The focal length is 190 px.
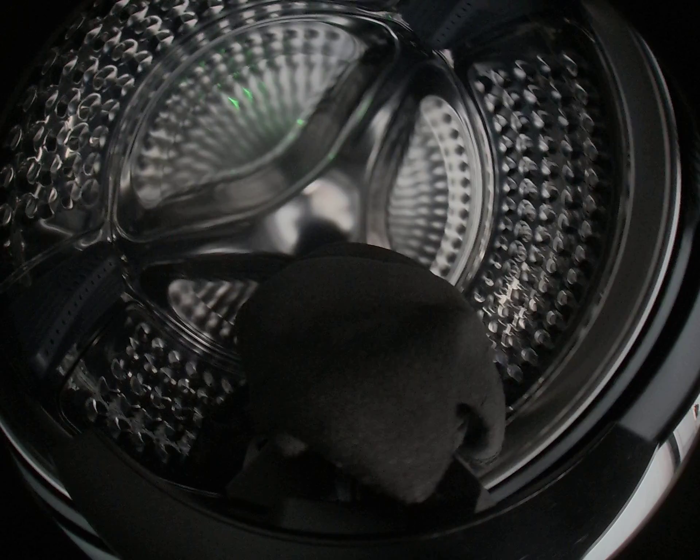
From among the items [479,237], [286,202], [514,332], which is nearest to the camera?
[286,202]

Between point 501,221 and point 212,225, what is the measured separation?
1.171ft

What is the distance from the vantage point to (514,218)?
0.657ft

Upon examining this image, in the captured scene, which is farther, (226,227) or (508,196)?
(508,196)

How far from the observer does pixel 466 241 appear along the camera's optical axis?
10.82 inches

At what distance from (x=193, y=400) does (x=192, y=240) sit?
0.196 m

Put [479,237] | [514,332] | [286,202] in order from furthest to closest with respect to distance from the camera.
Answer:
1. [479,237]
2. [514,332]
3. [286,202]

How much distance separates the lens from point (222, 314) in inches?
8.15

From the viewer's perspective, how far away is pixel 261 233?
0.158 metres

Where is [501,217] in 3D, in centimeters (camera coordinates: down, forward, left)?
(-9.1, 22.1, -22.1)

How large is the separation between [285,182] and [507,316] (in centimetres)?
30.6

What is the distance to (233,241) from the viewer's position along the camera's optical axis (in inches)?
6.29

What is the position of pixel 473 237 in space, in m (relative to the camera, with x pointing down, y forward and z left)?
(-0.069, 0.268, -0.200)

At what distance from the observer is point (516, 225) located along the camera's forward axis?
0.200 metres

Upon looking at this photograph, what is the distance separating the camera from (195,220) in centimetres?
14.6

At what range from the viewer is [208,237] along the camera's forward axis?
15.5 cm

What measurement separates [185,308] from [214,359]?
8.5 centimetres

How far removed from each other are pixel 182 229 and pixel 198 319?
117mm

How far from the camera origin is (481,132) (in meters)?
0.181

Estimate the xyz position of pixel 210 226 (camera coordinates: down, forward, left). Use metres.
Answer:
(-0.050, 0.150, 0.129)

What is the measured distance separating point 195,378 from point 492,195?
1.594 ft

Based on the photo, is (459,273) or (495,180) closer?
(495,180)
